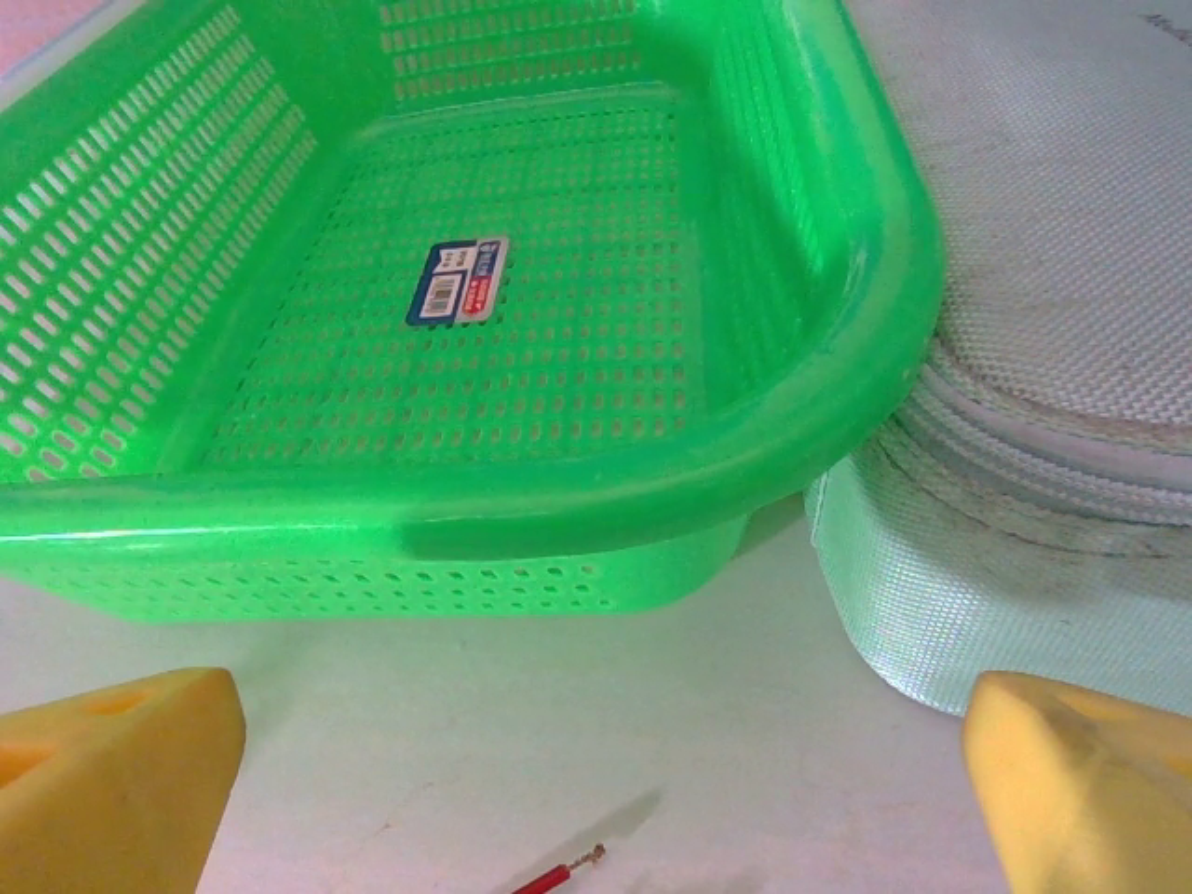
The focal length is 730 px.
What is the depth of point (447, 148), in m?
0.377
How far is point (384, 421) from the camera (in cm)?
25.0
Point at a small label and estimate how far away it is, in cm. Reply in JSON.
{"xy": [460, 274], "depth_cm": 29.8}
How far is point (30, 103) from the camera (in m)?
0.235
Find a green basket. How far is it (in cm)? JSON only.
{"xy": [243, 433], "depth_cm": 25.8}
